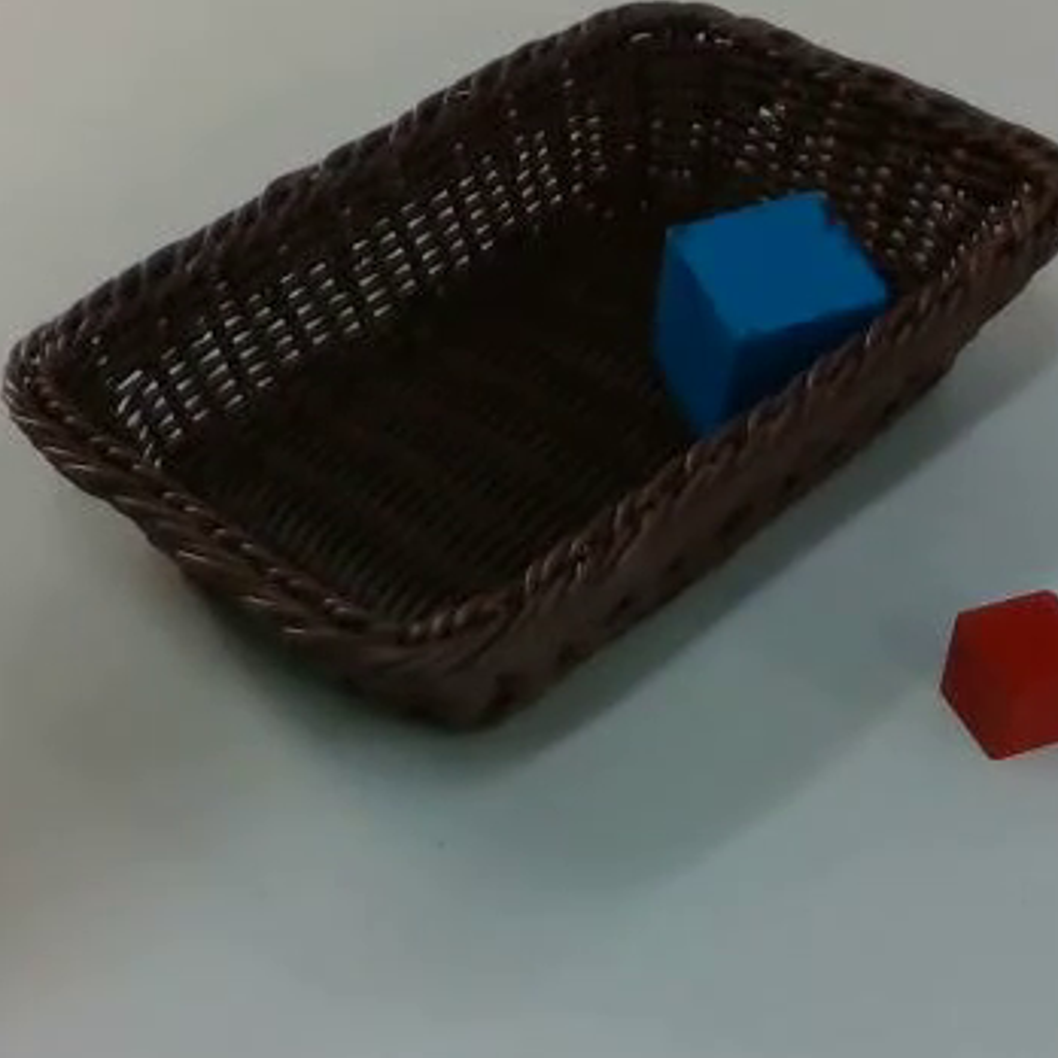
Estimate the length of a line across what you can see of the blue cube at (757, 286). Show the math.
Real size ≈ 6.5 cm
Opposite edges: (658, 353), (842, 230)
Apparent size = √((842 − 658)² + (353 − 230)²) = 221 px
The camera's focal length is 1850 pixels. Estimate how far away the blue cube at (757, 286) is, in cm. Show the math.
Depth = focal length × real size ÷ apparent size = 1850 × 6.5 ÷ 221 = 54.4 cm
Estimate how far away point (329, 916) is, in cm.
47.6
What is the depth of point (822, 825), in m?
0.488
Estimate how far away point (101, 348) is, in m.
0.547
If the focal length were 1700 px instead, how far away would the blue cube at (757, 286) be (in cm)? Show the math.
Depth = focal length × real size ÷ apparent size = 1700 × 6.5 ÷ 221 = 50.0 cm
